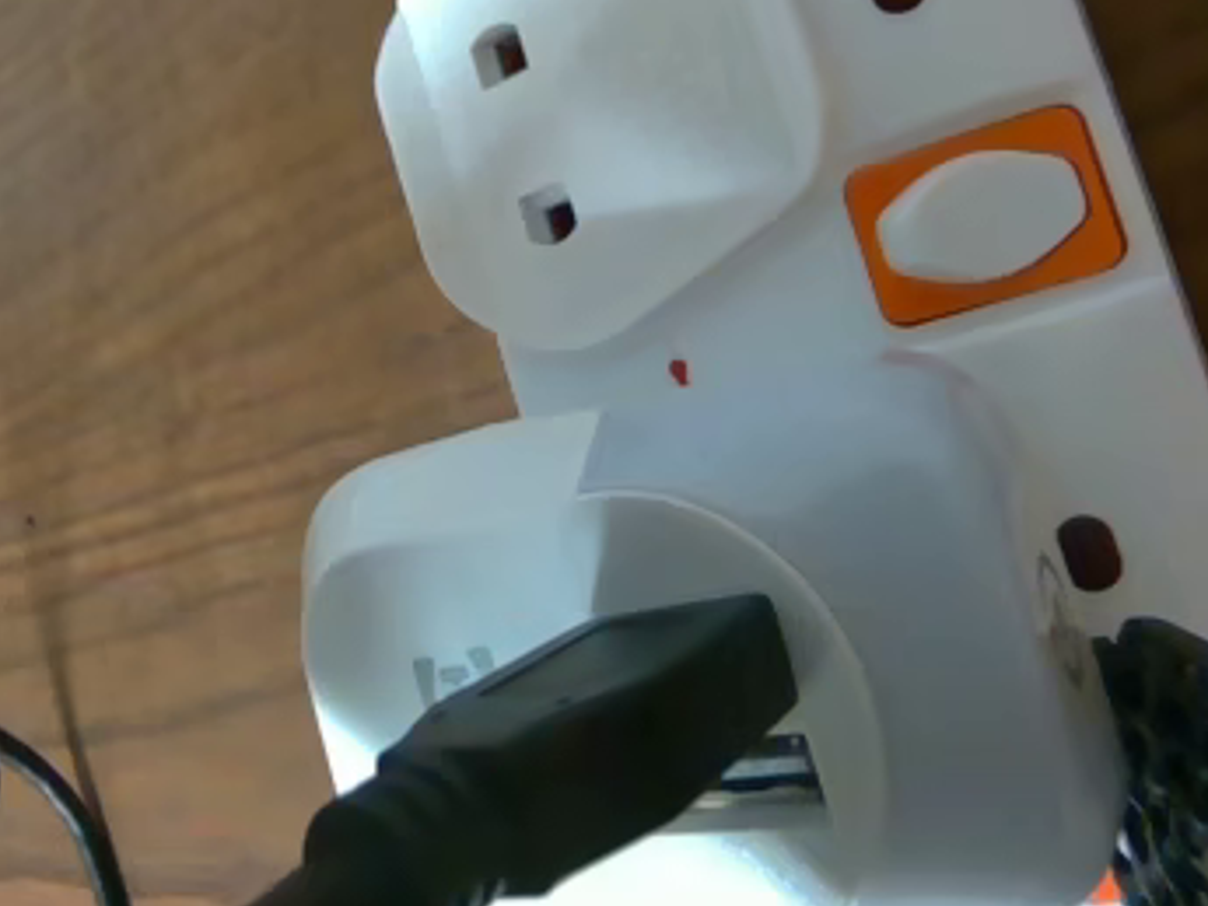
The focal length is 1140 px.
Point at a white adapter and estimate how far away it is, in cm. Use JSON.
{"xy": [758, 138], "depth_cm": 10.8}
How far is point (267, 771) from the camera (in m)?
0.193
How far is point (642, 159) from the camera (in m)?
0.114
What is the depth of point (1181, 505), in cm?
9.8
